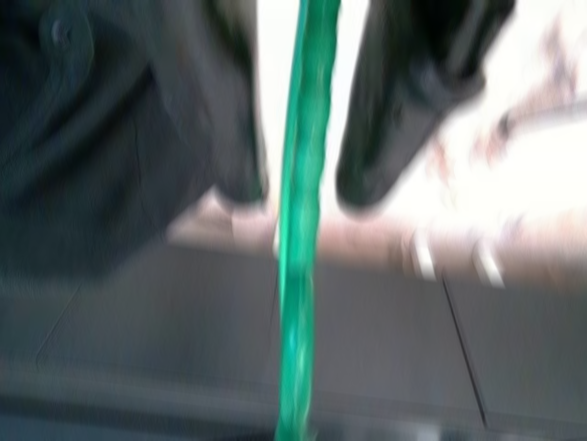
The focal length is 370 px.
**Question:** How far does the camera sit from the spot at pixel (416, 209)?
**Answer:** It's about 1000 mm away.

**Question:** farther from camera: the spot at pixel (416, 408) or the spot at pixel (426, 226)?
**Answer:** The more distant is the spot at pixel (426, 226).

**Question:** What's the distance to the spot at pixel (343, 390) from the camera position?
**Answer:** Roughly 591 mm.

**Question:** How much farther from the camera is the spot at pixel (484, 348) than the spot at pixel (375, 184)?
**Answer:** 602 mm farther.

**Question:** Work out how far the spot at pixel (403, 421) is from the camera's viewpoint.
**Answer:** Maybe 568 mm.

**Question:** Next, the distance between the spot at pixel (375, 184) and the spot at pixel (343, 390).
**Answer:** About 581 mm, straight-line.

